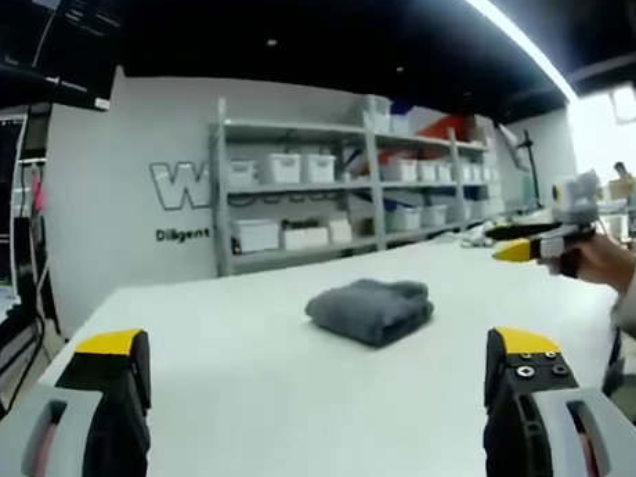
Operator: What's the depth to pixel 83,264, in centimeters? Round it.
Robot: I'd say 205 cm.
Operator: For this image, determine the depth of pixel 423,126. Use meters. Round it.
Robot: 4.31 m.
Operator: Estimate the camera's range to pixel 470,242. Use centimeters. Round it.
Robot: I'd estimate 122 cm.
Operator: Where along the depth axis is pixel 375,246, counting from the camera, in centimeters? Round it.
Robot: I'd say 348 cm.
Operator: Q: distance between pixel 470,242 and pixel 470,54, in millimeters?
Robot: Roughly 3139 mm.
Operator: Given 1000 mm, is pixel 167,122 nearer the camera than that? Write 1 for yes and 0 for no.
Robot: 0
